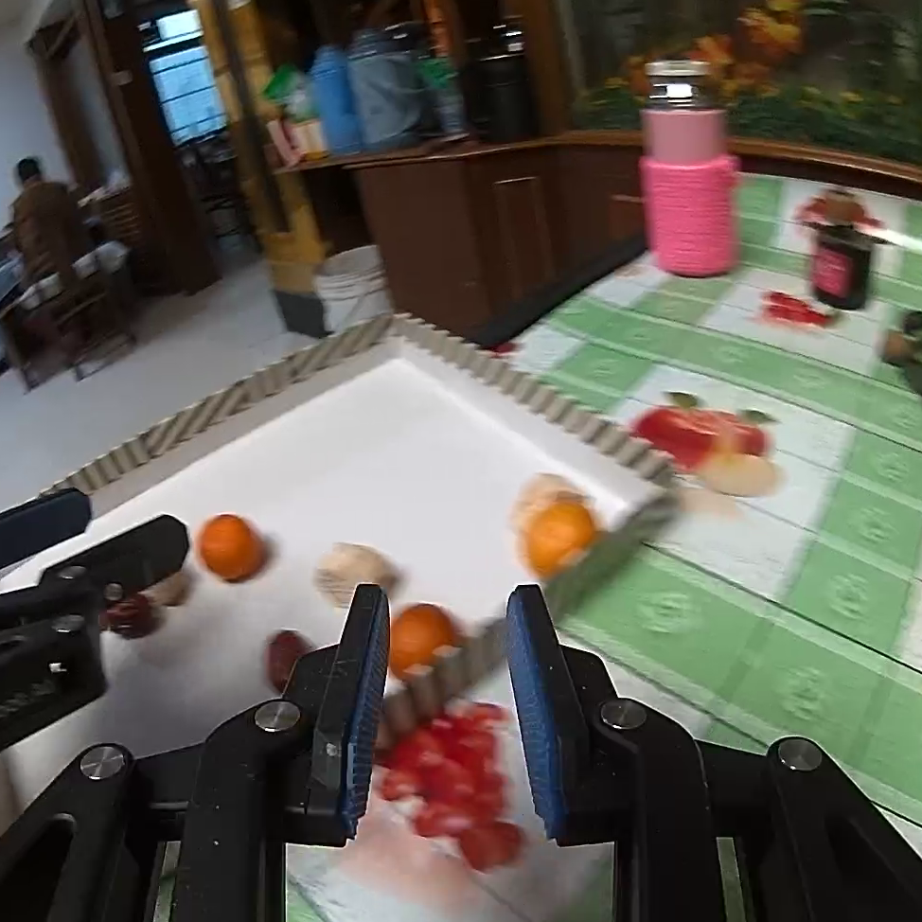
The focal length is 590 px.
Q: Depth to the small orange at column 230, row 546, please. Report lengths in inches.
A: Depth: 10.0 in.
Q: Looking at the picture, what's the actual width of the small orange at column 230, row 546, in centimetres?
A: I'd estimate 3.2 cm.
